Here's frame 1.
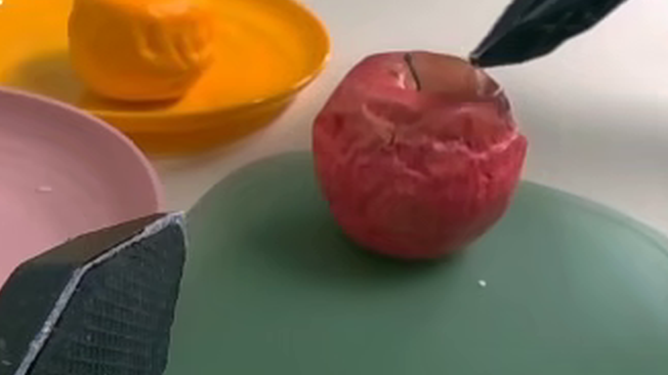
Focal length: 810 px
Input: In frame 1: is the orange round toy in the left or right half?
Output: Left.
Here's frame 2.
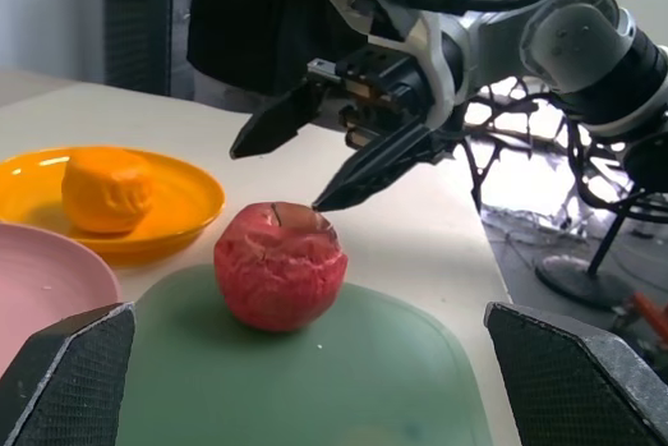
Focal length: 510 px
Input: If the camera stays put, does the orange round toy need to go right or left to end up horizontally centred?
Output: Right.
